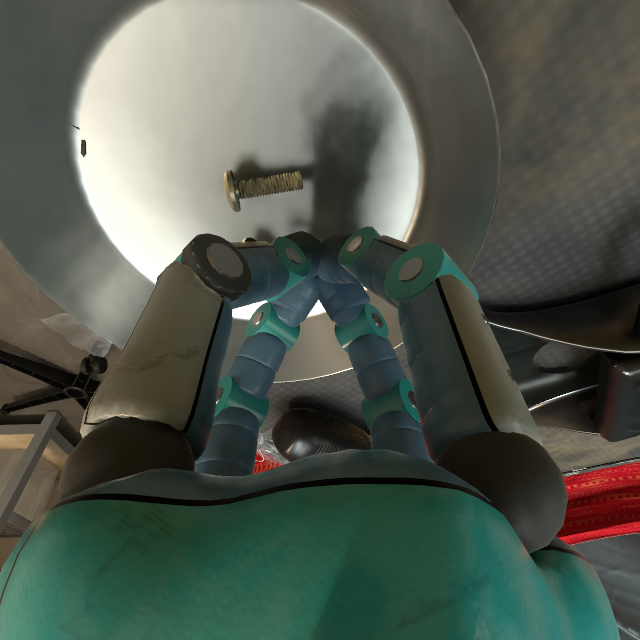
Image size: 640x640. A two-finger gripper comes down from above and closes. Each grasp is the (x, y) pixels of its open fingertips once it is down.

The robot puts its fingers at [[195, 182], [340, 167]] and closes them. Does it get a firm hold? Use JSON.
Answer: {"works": true}

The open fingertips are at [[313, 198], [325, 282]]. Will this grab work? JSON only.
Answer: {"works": false, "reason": "misses"}

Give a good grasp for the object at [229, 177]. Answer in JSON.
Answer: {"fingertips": [[193, 179], [339, 181]]}

